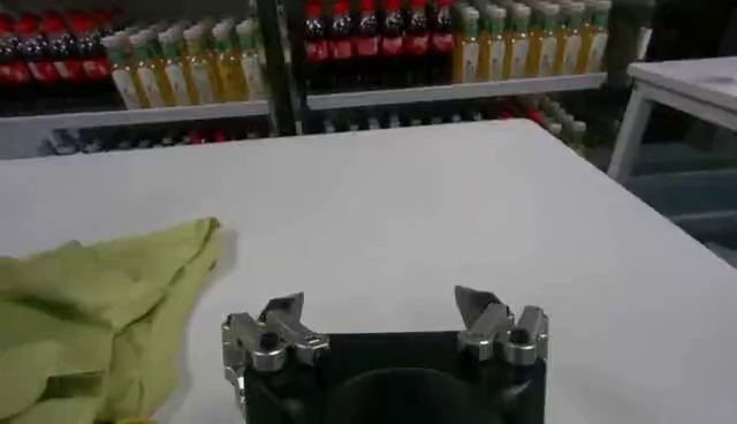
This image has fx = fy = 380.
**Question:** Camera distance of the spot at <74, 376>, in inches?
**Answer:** I'd say 10.4in.

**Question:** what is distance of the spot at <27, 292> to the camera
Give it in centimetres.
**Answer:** 32.1cm or so.

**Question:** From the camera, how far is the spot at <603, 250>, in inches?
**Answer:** 14.2in.

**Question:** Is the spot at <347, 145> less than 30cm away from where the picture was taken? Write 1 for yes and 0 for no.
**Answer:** 0

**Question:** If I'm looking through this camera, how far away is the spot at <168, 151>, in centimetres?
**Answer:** Maybe 63.2cm.

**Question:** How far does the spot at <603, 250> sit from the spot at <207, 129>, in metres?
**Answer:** About 1.212m, straight-line.

